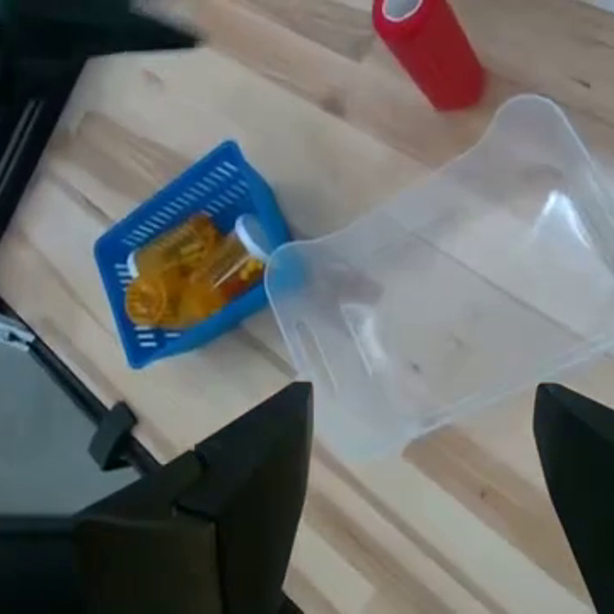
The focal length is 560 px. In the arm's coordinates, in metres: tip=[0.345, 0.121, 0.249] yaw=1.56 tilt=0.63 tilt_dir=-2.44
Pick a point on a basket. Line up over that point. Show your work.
Basket: at (222, 190)
Going straight down, the gripper lands at: (570, 379)
Offset right in the picture ~ -0.249 m
Offset up in the picture ~ 0.143 m
Picture right, in the arm's axes = (cos(yaw), sin(yaw)) = (cos(1.56), sin(1.56)) = (0.011, 1.000)
Picture up, in the arm's axes = (-sin(yaw), cos(yaw)) = (-1.000, 0.011)
Move = offset right * picture right + offset up * picture up = -0.249 * (0.011, 1.000) + 0.143 * (-1.000, 0.011) = (-0.146, -0.247) m
Goal = tip + move = (0.345, 0.121) + (-0.146, -0.247) = (0.199, -0.126) m
Distance to move = sqrt((-0.146)**2 + (-0.247)**2) = 0.287 m
Lined up already (within 0.02 m)? 0.287 >= 0.02, so no
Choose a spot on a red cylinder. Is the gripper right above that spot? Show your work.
Red cylinder: at (418, 28)
Going straight down, the gripper lands at: (570, 379)
Offset right in the picture ~ -0.060 m
Offset up in the picture ~ 0.186 m
Picture right, in the arm's axes = (cos(yaw), sin(yaw)) = (cos(1.56), sin(1.56)) = (0.011, 1.000)
Picture up, in the arm's axes = (-sin(yaw), cos(yaw)) = (-1.000, 0.011)
Move = offset right * picture right + offset up * picture up = -0.060 * (0.011, 1.000) + 0.186 * (-1.000, 0.011) = (-0.187, -0.058) m
Goal = tip + move = (0.345, 0.121) + (-0.187, -0.058) = (0.158, 0.063) m
Distance to move = sqrt((-0.187)**2 + (-0.058)**2) = 0.196 m
Lined up (within 0.02 m)? 0.196 >= 0.02, so no
